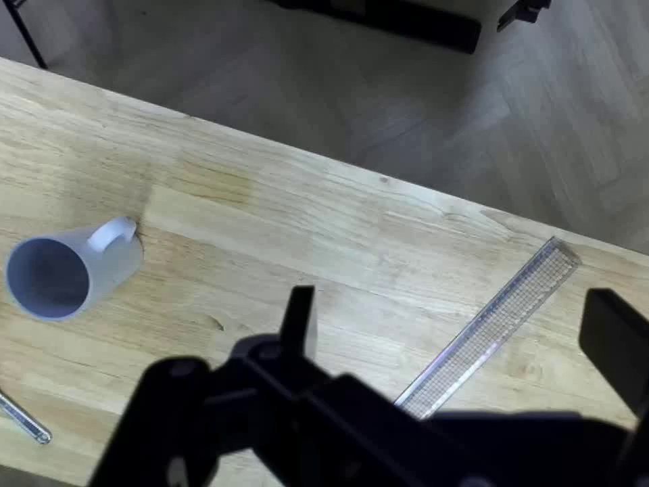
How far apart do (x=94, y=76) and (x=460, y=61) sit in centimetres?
101.0

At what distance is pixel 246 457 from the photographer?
0.65 metres

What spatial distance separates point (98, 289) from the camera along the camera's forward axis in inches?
19.97

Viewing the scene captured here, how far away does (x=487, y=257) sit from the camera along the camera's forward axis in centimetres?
56.8

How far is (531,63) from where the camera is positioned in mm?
1306

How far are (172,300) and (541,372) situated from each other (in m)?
0.46

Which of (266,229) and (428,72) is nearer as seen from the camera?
(266,229)

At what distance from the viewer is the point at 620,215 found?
1.35 metres

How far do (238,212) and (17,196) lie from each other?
0.26 meters

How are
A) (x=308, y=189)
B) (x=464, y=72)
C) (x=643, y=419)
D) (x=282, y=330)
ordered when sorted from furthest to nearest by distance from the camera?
(x=464, y=72) → (x=308, y=189) → (x=282, y=330) → (x=643, y=419)

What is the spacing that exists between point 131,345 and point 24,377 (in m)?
0.15

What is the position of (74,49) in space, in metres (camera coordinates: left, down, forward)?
(0.682, -0.534, 1.418)

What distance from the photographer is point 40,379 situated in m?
0.66

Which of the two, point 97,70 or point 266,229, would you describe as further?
point 97,70

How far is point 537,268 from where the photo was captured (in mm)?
562

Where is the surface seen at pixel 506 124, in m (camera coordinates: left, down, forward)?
(-0.502, -0.328, 1.340)

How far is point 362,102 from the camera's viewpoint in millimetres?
1372
